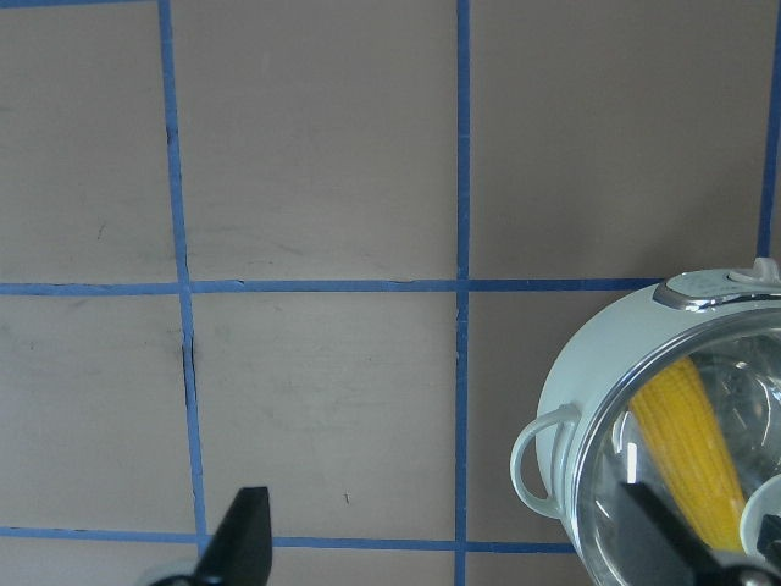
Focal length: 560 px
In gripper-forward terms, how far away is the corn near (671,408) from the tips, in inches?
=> Around 8.4 in to go.
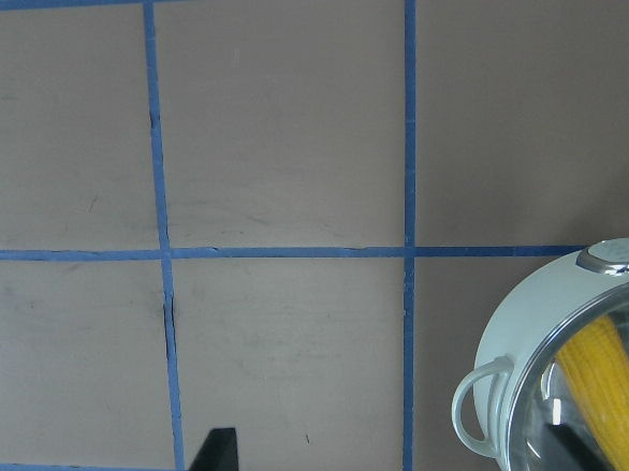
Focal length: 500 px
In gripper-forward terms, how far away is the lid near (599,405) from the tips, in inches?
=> Around 8.6 in to go.
